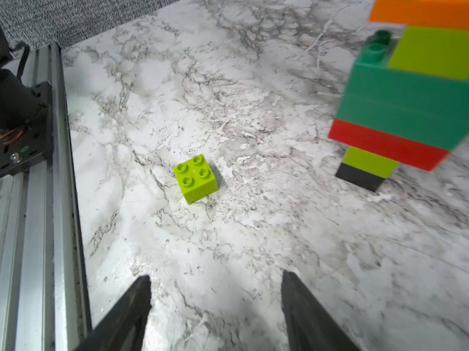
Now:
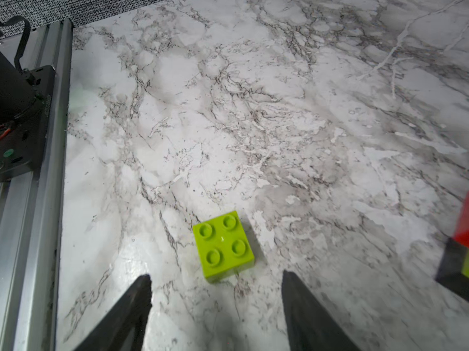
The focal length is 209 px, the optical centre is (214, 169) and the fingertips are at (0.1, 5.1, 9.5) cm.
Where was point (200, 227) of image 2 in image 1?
[177, 166]
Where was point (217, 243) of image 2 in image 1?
[190, 174]
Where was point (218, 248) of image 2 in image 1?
[191, 176]
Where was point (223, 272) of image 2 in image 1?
[196, 194]
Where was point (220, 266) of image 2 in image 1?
[192, 185]
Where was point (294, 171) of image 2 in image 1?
[246, 128]
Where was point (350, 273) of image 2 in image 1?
[282, 182]
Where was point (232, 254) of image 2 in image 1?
[200, 177]
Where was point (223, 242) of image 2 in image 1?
[194, 172]
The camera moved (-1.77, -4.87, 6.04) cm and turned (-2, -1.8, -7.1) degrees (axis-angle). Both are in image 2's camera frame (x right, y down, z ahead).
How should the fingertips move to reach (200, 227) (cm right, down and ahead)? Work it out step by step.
Match in image 1: (177, 166)
Lens distortion: small
With the camera's turn undone = (177, 166) rotated by (2, 1.8, 7.1) degrees = (185, 155)
Disparity in y = 155 - 227 = -72 px
Pixels from centre = 155 - 169 = -14 px
Depth = (focal length × move down - pixels from centre × move ahead) / disparity = (209 × (-4.87) - (-14) × 6.04) / (-72) = (-1017.83 - (-84.56)) / (-72) = -933.27 / (-72) = 13.0 cm
Right of the camera ≈ -0.9 cm
Down from the camera ≈ 3.4 cm
From the fingertips = (right, down, depth) - fingertips = (-0.9, 3.4, 13.0) - (0.1, 5.1, 9.5) = (-1.0, -1.7, 3.5) cm
Between the fingers? no
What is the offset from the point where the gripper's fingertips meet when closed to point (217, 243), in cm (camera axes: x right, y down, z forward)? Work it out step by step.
Match in image 1: (190, 174)
Lens distortion: small
With the camera's turn undone = (190, 174) rotated by (2, 1.8, 7.1) degrees = (197, 164)
Disparity in y = 164 - 243 = -79 px
Pixels from centre = 164 - 169 = -5 px
Depth = (focal length × move down - pixels from centre × move ahead) / disparity = (209 × (-4.87) - (-5) × 6.04) / (-79) = (-1017.83 - (-30.2)) / (-79) = -987.63 / (-79) = 12.5 cm
Right of the camera ≈ 0.2 cm
Down from the camera ≈ 4.1 cm
From the fingertips = (right, down, depth) - fingertips = (0.2, 4.1, 12.5) - (0.1, 5.1, 9.5) = (0.1, -1.0, 3.0) cm
Between the fingers? no
